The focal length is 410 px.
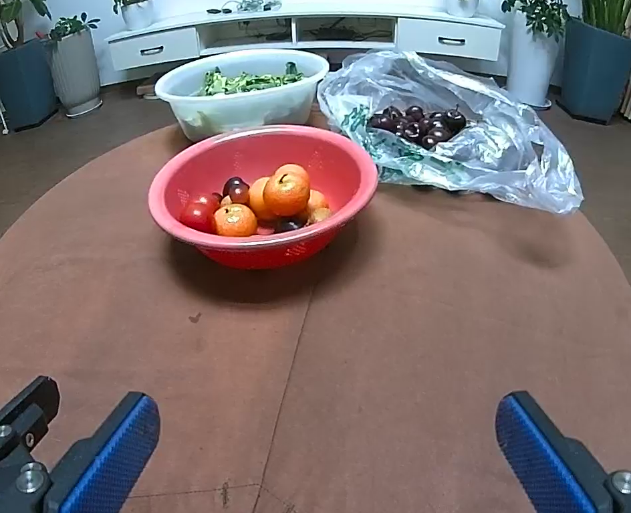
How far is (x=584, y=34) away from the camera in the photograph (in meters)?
1.474

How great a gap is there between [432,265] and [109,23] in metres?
2.436

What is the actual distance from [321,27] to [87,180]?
1840 mm

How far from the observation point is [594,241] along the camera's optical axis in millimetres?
350

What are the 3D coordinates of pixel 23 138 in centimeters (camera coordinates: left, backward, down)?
(176.4, -193.6, -73.3)

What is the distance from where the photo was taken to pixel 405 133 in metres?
0.440

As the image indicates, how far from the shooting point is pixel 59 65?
1.791 meters

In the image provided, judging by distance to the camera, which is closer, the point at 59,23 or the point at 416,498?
the point at 416,498

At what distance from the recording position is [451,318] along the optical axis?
28.8 cm

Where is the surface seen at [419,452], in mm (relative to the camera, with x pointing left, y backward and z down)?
(-60, -212, 113)

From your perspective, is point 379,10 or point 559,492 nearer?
point 559,492

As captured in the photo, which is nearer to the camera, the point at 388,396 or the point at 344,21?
the point at 388,396

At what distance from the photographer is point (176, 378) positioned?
257mm

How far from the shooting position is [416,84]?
455mm

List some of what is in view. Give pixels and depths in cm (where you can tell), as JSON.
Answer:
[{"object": "TV cabinet", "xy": [305, 32], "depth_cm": 192.0}, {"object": "tomato", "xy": [197, 213], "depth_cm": 34.1}, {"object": "clear plastic bag", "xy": [512, 150]}]

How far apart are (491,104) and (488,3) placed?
73.05 inches

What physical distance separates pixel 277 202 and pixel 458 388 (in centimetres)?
19.6

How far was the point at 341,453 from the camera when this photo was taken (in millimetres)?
215
